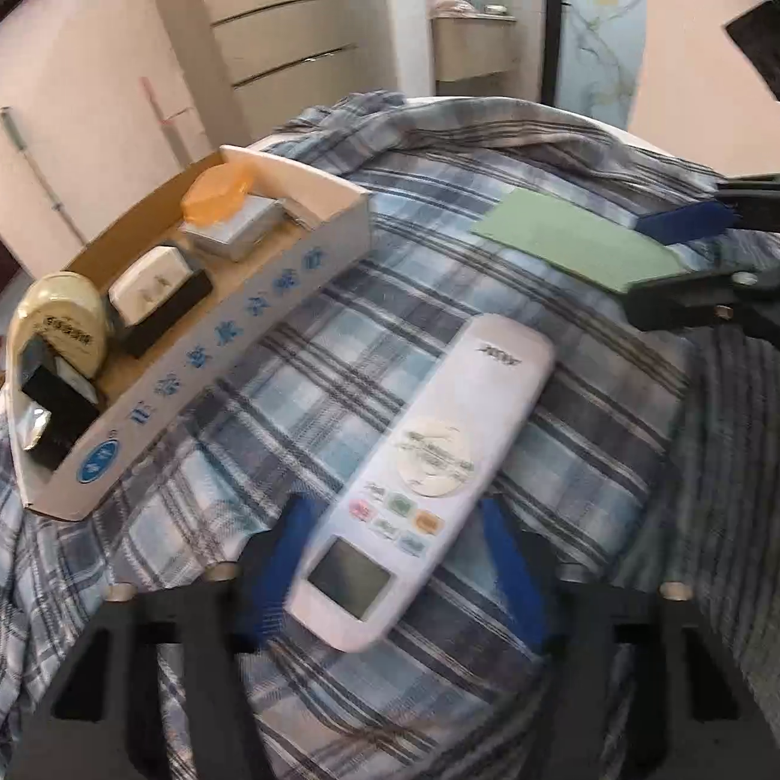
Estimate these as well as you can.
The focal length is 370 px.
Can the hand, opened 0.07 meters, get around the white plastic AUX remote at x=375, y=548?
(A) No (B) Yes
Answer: (B) Yes
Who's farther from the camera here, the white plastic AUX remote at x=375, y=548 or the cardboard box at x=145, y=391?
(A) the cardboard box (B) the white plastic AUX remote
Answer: (A) the cardboard box
